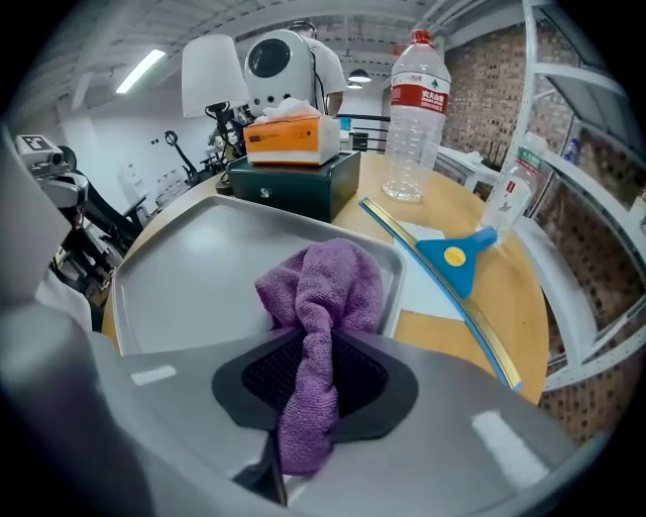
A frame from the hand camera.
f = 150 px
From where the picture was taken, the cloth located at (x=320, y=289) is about 0.104m away.
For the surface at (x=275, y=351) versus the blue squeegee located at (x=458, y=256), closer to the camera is the surface at (x=275, y=351).
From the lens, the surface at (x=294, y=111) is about 0.181m away.
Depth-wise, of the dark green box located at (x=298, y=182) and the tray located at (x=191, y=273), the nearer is the tray.
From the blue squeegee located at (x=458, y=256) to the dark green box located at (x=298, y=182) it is 0.238m.
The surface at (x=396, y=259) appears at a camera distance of 0.150m.
